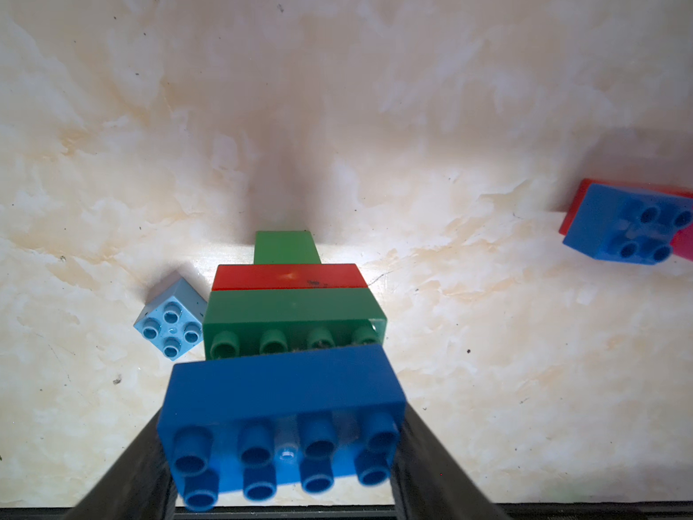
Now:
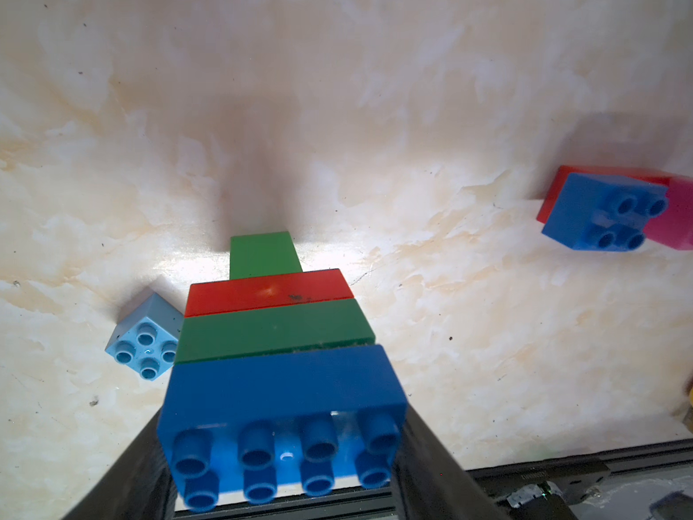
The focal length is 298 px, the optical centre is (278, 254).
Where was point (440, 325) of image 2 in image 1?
[457, 336]
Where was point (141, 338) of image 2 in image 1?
[167, 316]
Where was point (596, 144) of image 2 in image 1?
[621, 159]
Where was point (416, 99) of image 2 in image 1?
[435, 107]
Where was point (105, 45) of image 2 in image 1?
[159, 51]
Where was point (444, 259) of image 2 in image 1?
[462, 266]
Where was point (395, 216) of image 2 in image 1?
[412, 219]
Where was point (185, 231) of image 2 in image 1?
[214, 220]
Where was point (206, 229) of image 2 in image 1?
[233, 220]
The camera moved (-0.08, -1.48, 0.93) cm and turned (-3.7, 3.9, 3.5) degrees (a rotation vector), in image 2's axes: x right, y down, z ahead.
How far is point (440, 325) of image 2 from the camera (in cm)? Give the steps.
Match in image 1: (457, 336)
Lens distortion: small
Without the rotation = (457, 336) rotated by (3.7, -3.9, -3.5) degrees = (432, 303)
Parallax in y = 303 − 325 = -22 px
Pixels from centre = 303 − 254 = 49 px
Depth = (focal length × move down − pixels from centre × move ahead) ÷ parallax = (298 × (-1.48) − 49 × 0.93) ÷ (-22) = (-441.04 − 45.57) ÷ (-22) = -486.61 ÷ (-22) = 22.1 cm
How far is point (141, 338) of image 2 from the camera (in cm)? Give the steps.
Match in image 1: (167, 316)
Lens distortion: small
Without the rotation = (167, 316) rotated by (3.7, -3.9, -3.5) degrees = (148, 305)
Parallax in y = 305 − 338 = -33 px
Pixels from centre = 305 − 254 = 51 px
Depth = (focal length × move down − pixels from centre × move ahead) ÷ parallax = (298 × (-1.48) − 51 × 0.93) ÷ (-33) = (-441.04 − 47.43) ÷ (-33) = -488.47 ÷ (-33) = 14.8 cm
